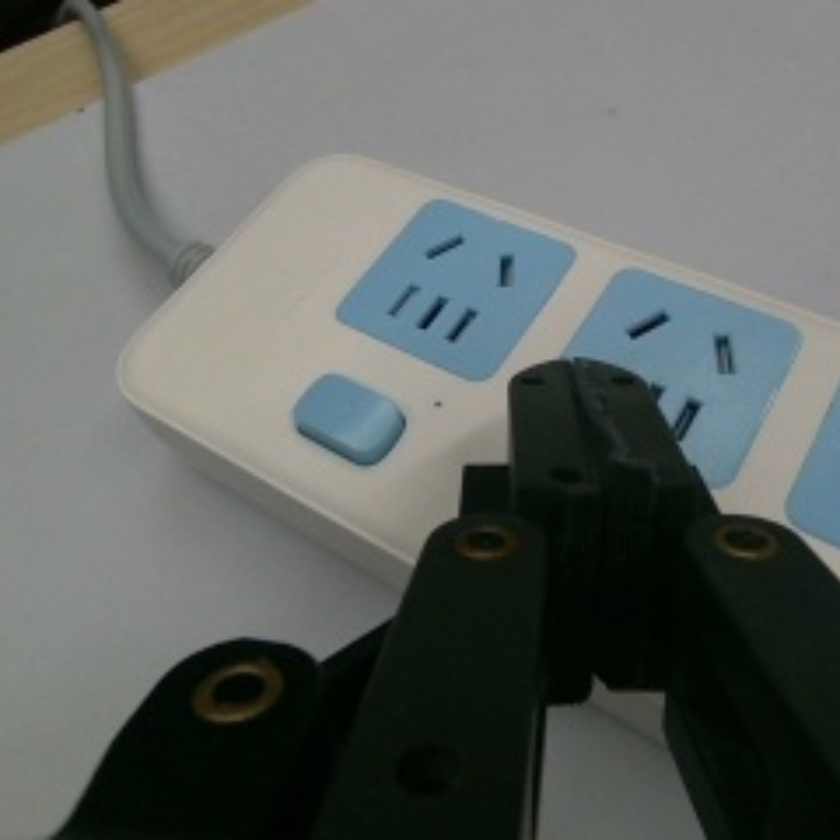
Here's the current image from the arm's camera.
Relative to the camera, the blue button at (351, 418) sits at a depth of 12.4 cm.
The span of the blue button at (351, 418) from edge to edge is 1.2 cm.
